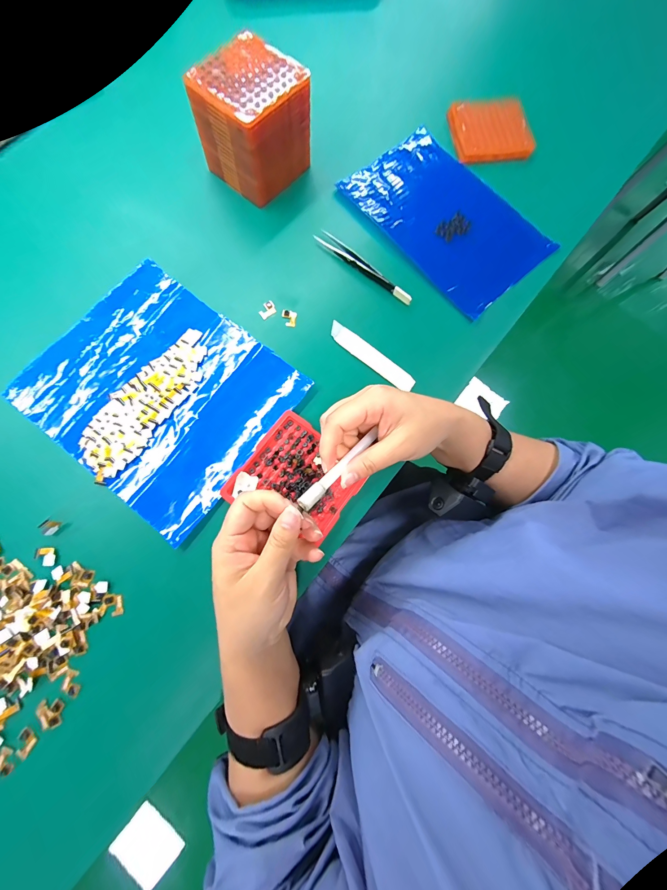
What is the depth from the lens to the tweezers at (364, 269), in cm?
33.4
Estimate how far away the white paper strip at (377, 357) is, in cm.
31.7
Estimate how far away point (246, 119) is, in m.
0.284
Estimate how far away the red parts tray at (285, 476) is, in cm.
28.4
